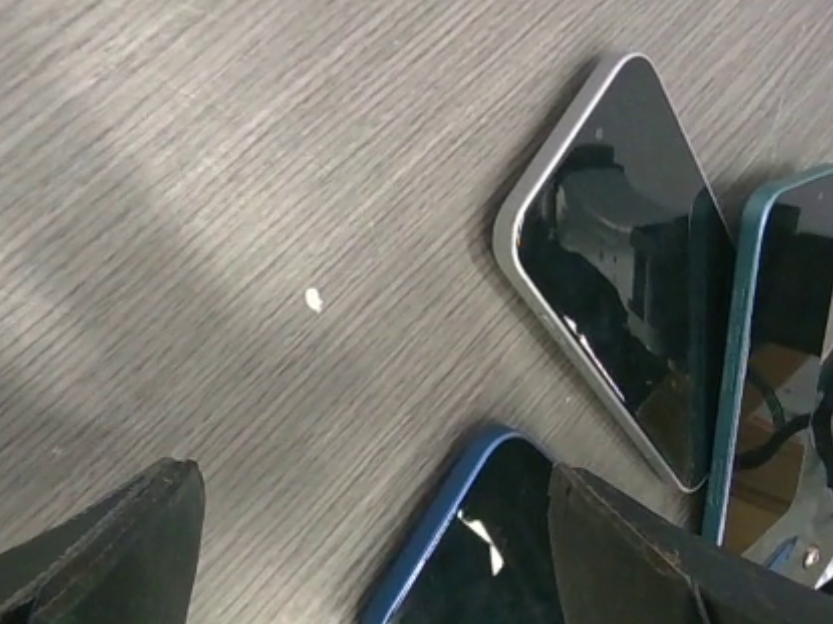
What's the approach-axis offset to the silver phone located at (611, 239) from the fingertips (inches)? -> approximately 3.4 in
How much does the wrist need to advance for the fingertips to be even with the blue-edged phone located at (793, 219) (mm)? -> approximately 124 mm
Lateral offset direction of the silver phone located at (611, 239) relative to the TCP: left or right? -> right
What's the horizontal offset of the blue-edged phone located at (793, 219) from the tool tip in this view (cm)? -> right: 13.8 cm
